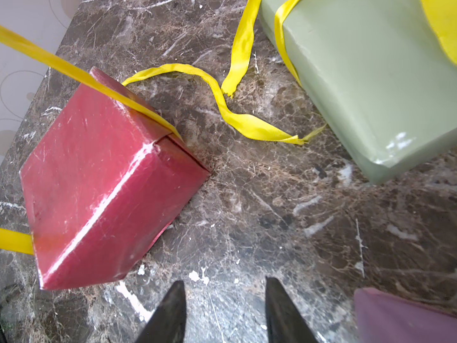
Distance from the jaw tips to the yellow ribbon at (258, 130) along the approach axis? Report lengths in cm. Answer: around 12.3 cm
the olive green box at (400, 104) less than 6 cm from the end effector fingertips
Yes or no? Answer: no
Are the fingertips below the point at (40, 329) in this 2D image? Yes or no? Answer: no
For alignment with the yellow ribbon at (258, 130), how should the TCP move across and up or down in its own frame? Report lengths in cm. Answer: right 2.9 cm and up 3.0 cm
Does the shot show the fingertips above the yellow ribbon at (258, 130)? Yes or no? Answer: no
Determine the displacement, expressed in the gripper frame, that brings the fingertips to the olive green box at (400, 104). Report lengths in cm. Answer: right 8.1 cm, up 6.8 cm and forward 3.9 cm
